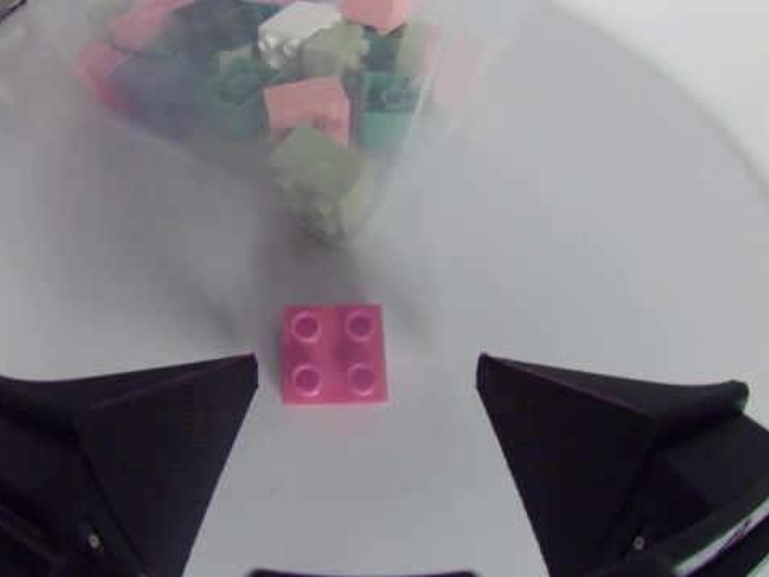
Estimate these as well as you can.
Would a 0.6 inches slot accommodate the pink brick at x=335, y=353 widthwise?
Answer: No.
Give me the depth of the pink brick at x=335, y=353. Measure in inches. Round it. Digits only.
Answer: 4
